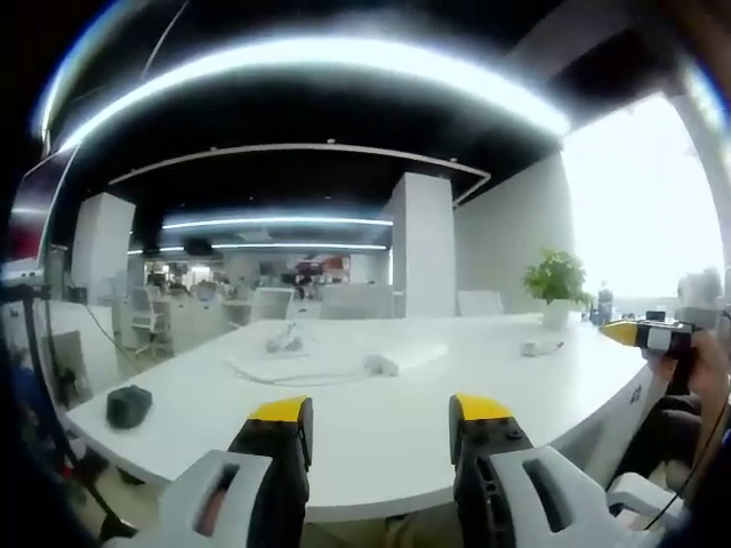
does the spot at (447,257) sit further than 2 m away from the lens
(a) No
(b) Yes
b

